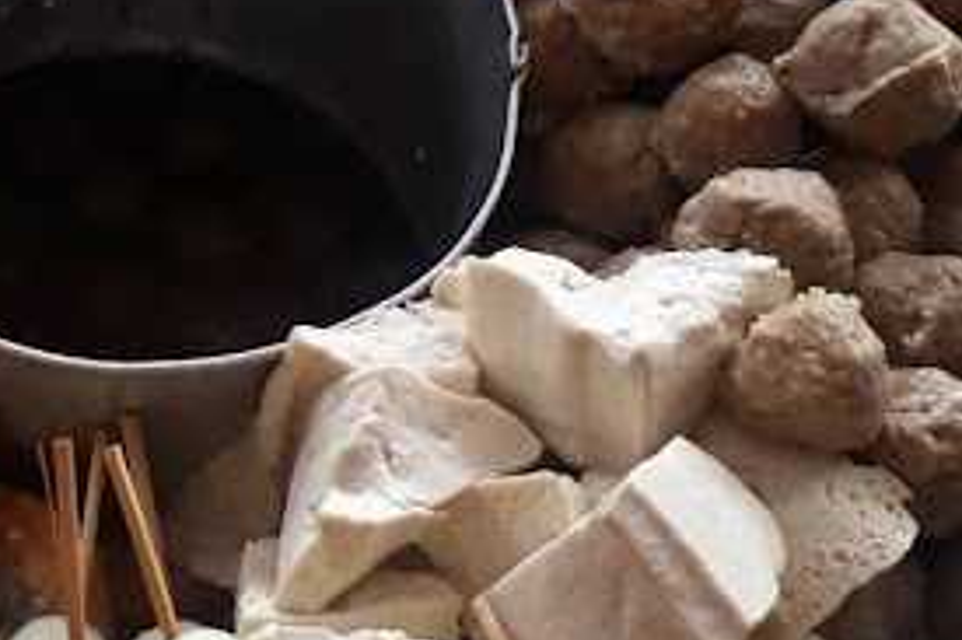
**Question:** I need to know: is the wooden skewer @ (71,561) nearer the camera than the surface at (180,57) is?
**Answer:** yes

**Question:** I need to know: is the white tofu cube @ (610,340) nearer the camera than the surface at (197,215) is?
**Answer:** yes

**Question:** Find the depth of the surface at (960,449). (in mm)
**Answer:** The camera is 817 mm from the surface at (960,449).

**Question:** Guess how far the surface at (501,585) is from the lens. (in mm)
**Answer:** Maybe 778 mm.

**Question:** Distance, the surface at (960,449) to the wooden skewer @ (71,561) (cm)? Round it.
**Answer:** They're about 17 cm apart.

